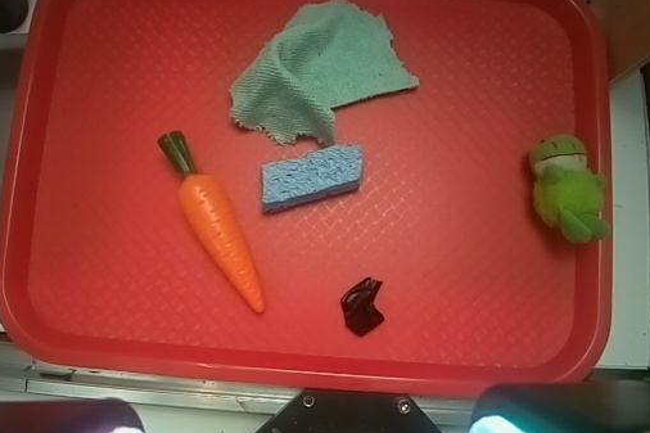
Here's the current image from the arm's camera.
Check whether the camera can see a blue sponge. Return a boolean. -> true
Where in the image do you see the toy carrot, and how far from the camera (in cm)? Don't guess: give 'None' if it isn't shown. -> <219, 226>, 27.3 centimetres
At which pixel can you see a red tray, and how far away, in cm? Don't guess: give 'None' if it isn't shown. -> <99, 338>, 28.2 centimetres
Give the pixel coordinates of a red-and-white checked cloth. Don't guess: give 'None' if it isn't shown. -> None
